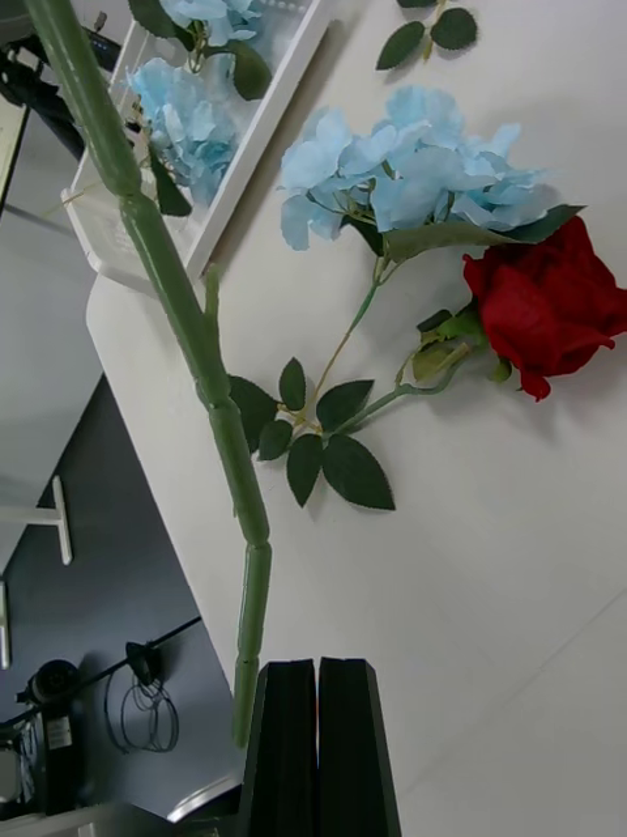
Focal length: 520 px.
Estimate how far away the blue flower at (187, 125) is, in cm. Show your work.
Real span: about 8.0 cm
Opposite edges: (155, 147), (217, 107)
Span in the image = sqrt((217 - 155)^2 + (147 - 107)^2) = 74 px
Distance from the camera = focal length * real span / span in the image = 520 * 8.0 / 74 = 56.2 cm
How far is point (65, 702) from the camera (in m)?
2.417
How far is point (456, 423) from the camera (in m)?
0.333
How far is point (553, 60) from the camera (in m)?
0.326
